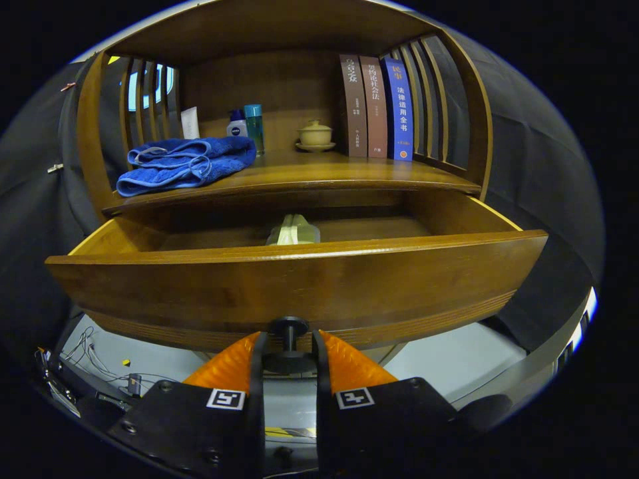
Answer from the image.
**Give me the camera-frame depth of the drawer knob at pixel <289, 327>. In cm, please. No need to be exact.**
13

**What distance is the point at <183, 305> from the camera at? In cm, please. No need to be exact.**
12

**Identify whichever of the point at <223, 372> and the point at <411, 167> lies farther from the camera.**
point at <411, 167>

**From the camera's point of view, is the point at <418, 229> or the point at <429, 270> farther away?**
point at <418, 229>

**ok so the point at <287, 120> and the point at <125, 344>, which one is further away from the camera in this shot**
point at <125, 344>

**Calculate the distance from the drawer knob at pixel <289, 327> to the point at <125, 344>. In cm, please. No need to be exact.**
126

